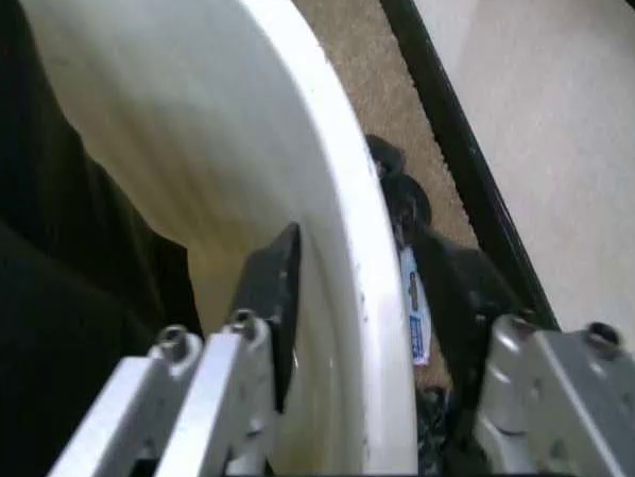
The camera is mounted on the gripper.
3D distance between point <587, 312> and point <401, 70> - 0.26 meters
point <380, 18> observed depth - 0.42 meters
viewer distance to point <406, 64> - 0.40 meters
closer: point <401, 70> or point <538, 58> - Point <538, 58>
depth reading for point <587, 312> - 0.23 meters
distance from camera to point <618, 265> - 0.20 meters
